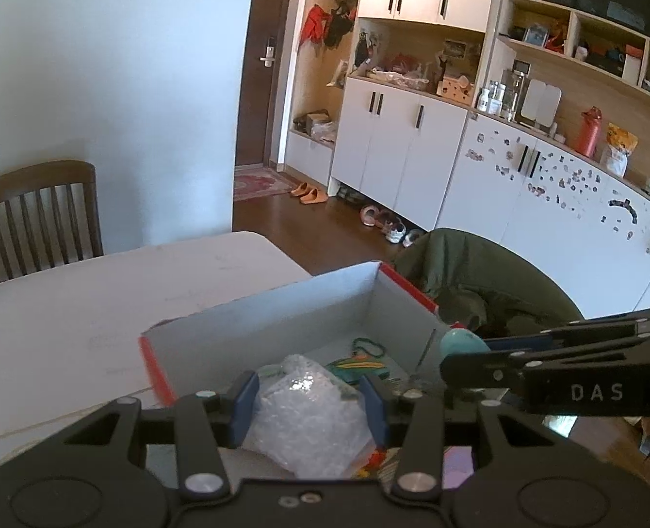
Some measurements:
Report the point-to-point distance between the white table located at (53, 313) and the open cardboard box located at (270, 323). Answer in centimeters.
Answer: around 32.1 cm
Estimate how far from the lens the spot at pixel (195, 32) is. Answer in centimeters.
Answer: around 95.7 cm
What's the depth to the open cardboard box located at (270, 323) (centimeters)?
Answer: around 36.1 cm
